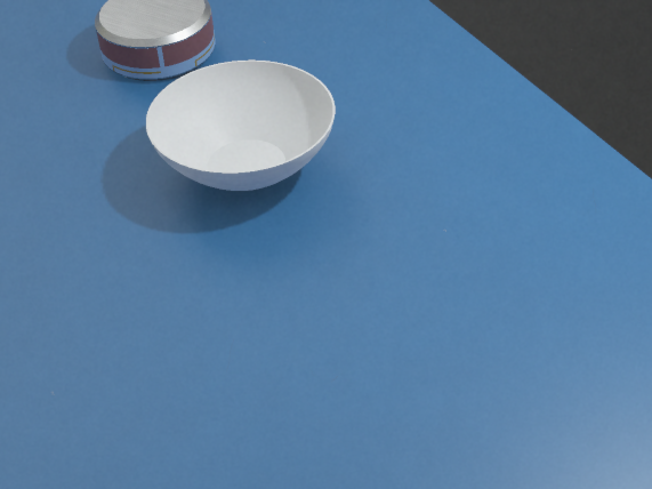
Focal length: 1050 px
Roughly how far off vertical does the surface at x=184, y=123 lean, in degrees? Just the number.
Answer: 42
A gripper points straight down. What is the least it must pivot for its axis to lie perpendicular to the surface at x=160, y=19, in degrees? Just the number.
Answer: 0
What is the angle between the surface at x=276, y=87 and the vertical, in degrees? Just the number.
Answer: 34
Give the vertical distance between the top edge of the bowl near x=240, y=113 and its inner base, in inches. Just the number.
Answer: 1.6
